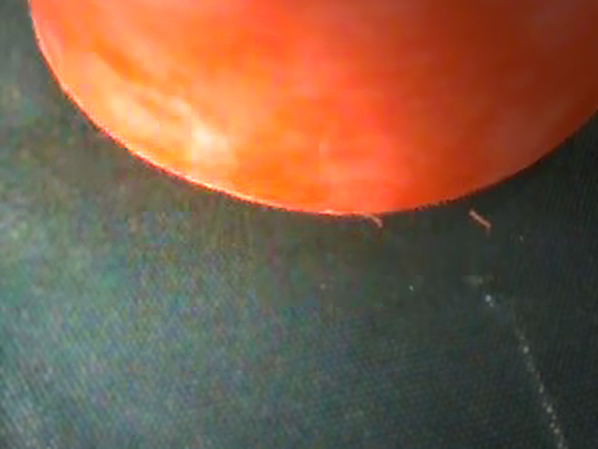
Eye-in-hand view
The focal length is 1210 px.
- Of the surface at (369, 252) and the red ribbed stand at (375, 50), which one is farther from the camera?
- The surface at (369, 252).
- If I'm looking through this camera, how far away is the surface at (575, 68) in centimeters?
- 15.3 cm.
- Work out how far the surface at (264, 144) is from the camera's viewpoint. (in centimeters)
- 15.1 cm.
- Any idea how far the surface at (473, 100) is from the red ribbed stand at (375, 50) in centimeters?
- 1.8 cm.
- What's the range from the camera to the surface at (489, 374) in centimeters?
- 15.0 cm.
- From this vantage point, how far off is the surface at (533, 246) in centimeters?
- 16.0 cm.
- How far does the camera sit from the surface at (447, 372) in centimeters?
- 15.0 cm.
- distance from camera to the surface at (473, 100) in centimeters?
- 14.6 cm.
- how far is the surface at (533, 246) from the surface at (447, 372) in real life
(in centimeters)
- 2.2 cm.
